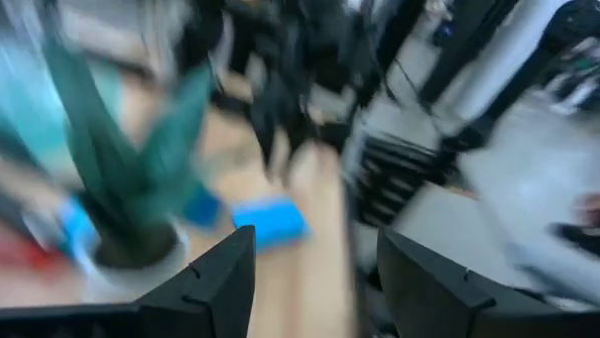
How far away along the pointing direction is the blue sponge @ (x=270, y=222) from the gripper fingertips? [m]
0.350
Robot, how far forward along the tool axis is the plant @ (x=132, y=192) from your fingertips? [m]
0.146
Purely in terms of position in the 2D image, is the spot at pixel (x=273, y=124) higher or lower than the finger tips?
higher
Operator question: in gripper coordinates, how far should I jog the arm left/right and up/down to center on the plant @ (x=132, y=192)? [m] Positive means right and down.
-0.138, 0.039
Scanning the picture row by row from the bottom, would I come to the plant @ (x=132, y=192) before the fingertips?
no
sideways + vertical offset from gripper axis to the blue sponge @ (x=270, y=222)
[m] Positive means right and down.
-0.042, 0.168
